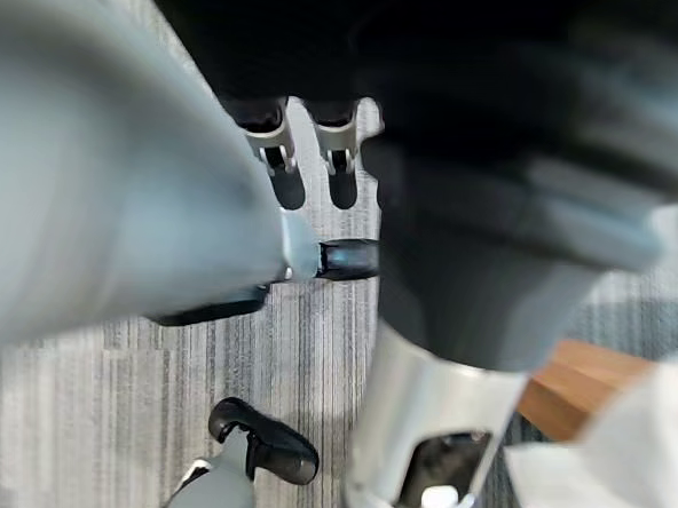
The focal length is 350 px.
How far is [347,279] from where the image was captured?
58.1 centimetres

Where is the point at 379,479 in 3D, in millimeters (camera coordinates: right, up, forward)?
(12, -66, 100)

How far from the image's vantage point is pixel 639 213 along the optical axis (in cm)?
5.9

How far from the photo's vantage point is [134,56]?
13.1 cm

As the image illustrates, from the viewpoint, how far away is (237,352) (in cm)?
62.8

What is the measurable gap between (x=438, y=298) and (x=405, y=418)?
3.9 cm

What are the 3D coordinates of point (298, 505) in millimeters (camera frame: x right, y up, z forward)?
(-70, -435, 601)

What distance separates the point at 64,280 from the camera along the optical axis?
119 mm

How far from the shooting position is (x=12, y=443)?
2.228ft

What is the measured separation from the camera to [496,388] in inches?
3.25

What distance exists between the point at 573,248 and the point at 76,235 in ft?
0.45

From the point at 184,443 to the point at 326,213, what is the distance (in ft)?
1.57

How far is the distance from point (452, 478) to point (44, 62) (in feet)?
0.54

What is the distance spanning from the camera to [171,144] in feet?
0.49

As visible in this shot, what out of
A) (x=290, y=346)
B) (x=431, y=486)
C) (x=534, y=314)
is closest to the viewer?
(x=534, y=314)

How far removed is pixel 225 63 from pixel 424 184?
0.05 metres

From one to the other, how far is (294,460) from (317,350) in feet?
0.58

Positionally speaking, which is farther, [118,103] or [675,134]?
[118,103]

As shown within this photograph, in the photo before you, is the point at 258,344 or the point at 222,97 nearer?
the point at 222,97

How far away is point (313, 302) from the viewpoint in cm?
61.1

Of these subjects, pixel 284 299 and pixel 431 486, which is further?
pixel 284 299

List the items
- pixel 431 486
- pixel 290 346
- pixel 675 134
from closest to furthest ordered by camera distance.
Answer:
pixel 675 134 → pixel 431 486 → pixel 290 346

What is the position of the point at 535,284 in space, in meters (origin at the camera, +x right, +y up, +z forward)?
(0.039, -0.006, 0.066)
